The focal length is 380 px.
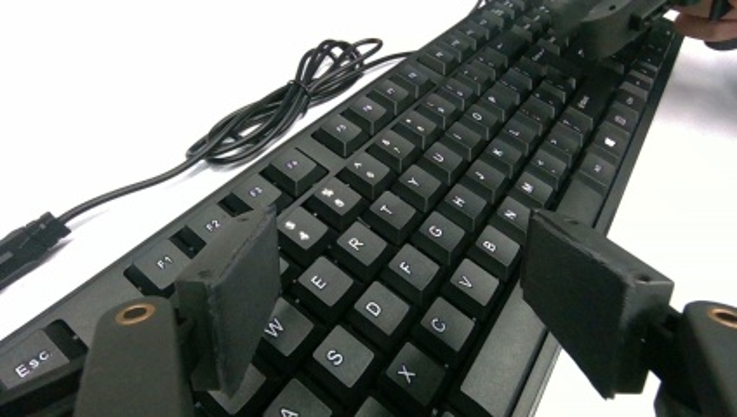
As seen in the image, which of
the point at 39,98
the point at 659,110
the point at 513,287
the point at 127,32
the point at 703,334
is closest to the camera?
the point at 703,334

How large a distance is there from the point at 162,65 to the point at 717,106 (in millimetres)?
352

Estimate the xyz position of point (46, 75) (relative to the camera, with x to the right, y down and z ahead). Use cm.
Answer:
(-16.3, -6.7, 18.9)

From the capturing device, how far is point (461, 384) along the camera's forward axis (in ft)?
0.362

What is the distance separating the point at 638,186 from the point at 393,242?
0.147m

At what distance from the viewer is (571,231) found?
0.274ft

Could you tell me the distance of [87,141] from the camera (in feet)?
0.551

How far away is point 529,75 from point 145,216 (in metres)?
0.206

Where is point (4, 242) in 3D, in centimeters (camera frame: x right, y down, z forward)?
(-12.2, 1.1, 12.5)

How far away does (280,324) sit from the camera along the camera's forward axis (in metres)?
0.111

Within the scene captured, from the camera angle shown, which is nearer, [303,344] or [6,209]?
[303,344]

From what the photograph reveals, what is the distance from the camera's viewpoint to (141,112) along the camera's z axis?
18.3cm

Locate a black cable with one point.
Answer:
(278, 105)

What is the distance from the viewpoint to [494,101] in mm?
193

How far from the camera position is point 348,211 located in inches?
5.44

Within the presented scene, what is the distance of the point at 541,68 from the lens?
0.720 ft

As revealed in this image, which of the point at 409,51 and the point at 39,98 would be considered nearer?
the point at 39,98

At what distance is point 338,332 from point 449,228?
57 millimetres
